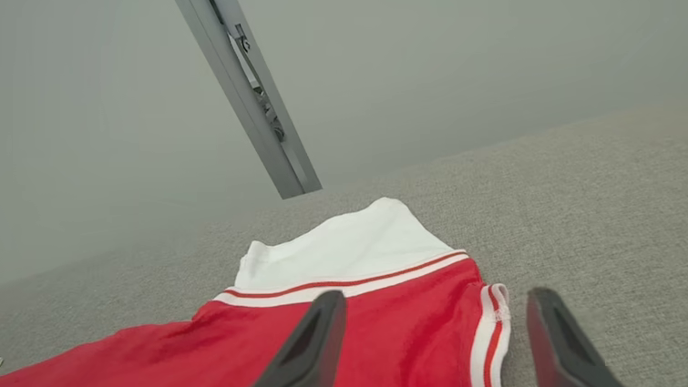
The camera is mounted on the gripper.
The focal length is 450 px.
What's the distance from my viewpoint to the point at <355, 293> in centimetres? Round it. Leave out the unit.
25

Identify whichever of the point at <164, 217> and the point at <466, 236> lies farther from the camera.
point at <164, 217>

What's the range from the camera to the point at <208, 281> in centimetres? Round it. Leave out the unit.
34

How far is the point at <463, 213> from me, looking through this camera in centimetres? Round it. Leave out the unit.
30

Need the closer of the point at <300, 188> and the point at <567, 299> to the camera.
point at <567, 299>

